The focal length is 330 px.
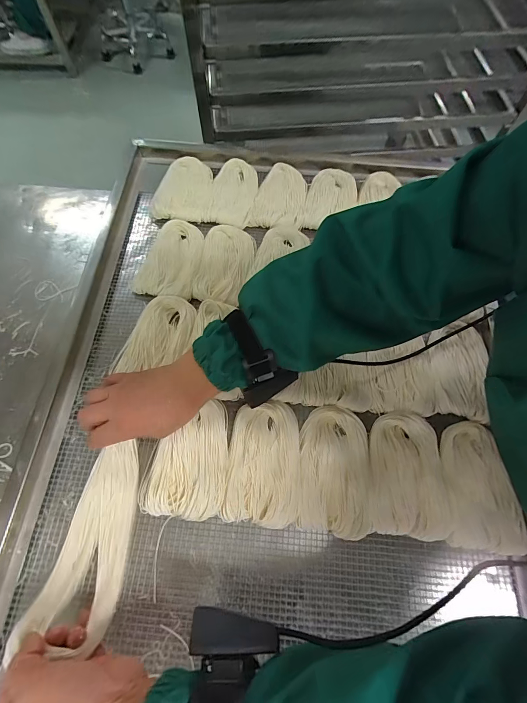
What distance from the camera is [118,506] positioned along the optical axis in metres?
0.375

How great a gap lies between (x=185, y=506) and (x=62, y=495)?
0.153 m

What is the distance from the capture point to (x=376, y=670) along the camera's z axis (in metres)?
0.220

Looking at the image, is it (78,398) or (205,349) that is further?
(78,398)

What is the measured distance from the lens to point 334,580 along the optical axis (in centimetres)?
36.7

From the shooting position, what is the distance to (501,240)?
240 millimetres

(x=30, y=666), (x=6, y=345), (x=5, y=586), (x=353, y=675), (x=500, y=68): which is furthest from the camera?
(x=500, y=68)

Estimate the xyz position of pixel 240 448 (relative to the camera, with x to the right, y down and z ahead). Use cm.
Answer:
(-2.8, 11.8, 40.7)

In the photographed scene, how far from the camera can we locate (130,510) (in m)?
0.375

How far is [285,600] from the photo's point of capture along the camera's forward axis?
1.172ft

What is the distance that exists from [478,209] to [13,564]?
0.560 metres

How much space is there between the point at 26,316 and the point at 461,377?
1.997 ft

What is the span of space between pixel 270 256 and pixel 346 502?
360 mm

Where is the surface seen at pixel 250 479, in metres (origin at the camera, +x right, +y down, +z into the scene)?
(-0.016, 0.149, 0.389)

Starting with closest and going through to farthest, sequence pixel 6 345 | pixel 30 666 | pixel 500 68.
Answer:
pixel 30 666 → pixel 6 345 → pixel 500 68

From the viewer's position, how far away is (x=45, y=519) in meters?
0.383

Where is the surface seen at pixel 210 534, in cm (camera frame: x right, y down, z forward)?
(-6.0, 20.9, 38.2)

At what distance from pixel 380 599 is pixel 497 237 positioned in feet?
1.217

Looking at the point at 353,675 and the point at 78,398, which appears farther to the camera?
the point at 78,398

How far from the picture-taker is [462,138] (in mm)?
1000

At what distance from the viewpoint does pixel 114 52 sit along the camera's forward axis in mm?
1794

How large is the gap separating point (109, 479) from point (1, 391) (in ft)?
0.653

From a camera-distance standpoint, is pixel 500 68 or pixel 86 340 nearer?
pixel 86 340
